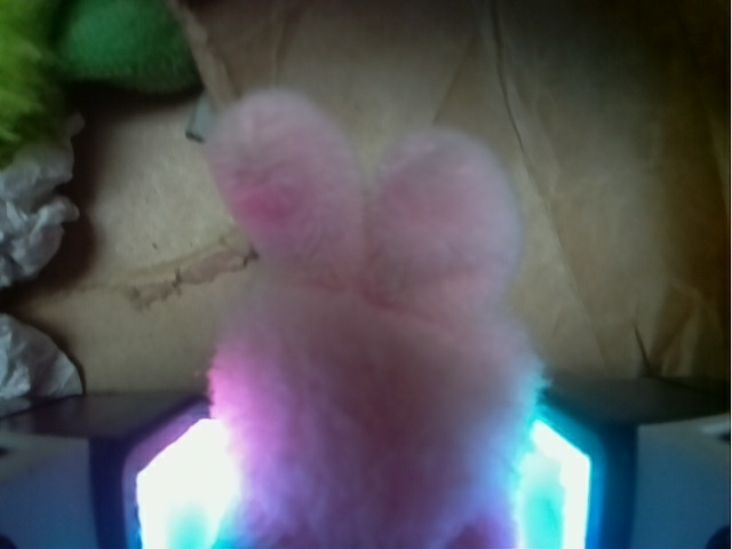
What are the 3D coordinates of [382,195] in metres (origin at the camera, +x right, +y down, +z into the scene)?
(0.006, -0.015, 0.068)

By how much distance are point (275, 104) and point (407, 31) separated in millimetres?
28

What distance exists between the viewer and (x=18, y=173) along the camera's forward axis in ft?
0.151

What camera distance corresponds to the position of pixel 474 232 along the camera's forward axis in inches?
2.79

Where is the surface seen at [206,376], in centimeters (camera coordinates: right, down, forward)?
(-2.4, 1.6, 6.3)

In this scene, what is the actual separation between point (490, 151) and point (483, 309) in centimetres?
3.0

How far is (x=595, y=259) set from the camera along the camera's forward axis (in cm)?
7.3

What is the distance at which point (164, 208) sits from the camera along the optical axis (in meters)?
0.060

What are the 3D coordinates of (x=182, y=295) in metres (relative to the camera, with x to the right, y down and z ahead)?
(-0.027, 0.003, 0.061)

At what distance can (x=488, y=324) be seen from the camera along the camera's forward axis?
0.071 meters

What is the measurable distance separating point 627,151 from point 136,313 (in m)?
0.095

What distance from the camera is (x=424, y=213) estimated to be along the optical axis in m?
0.069

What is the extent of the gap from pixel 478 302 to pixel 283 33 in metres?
0.059

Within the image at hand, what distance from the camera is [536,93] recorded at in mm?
69

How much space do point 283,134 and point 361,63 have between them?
1.9 centimetres

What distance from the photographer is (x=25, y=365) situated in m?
0.053

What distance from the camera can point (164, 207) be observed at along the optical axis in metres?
0.060
